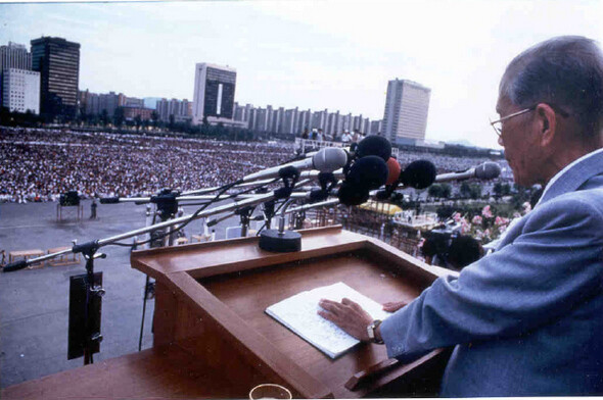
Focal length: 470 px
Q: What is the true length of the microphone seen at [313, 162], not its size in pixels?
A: About 8.5 inches.
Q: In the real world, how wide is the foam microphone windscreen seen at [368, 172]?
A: About 3.4 inches.
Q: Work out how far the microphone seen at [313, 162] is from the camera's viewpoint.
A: About 37.9 inches.
